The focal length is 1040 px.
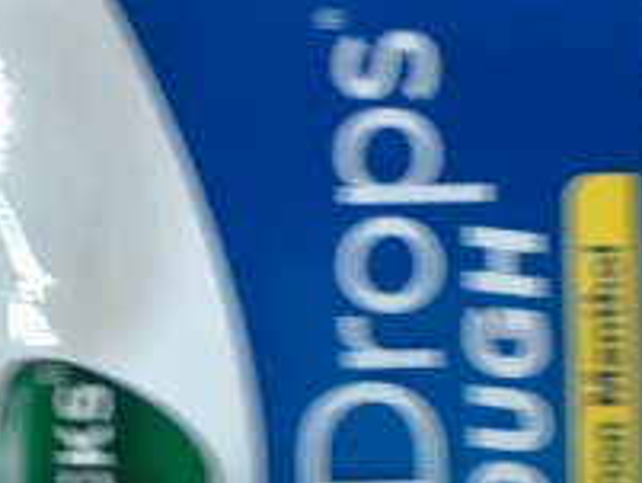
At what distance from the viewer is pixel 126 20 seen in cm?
8.0

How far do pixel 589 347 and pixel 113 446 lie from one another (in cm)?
3.7

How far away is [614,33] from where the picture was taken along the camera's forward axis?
7.5 cm

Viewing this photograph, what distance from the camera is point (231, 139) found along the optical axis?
80mm

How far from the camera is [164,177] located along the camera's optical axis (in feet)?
0.265

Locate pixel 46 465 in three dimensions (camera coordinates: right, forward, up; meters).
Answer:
(-0.021, 0.085, -0.017)

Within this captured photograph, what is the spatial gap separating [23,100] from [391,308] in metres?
0.033

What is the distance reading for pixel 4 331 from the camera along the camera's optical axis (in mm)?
84

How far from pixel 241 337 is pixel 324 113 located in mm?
18

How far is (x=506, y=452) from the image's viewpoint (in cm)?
8.0

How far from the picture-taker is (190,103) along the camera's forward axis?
80 millimetres

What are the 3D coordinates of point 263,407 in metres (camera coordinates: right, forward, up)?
(-0.004, 0.082, -0.012)

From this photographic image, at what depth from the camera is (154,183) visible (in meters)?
0.081

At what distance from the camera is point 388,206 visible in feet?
0.259

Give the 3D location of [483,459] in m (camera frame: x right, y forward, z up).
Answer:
(0.013, 0.080, -0.016)
